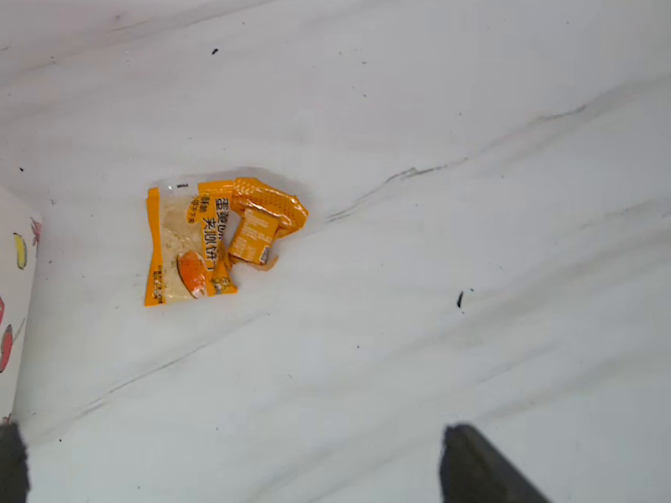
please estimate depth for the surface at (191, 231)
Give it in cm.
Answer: 43.1 centimeters
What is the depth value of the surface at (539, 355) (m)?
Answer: 0.476 meters
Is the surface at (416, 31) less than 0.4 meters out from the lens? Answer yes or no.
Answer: no
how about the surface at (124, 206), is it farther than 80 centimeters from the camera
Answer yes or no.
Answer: no
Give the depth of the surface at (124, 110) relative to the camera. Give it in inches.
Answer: 18.9 inches
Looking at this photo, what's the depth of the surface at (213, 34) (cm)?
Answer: 51.6 centimeters
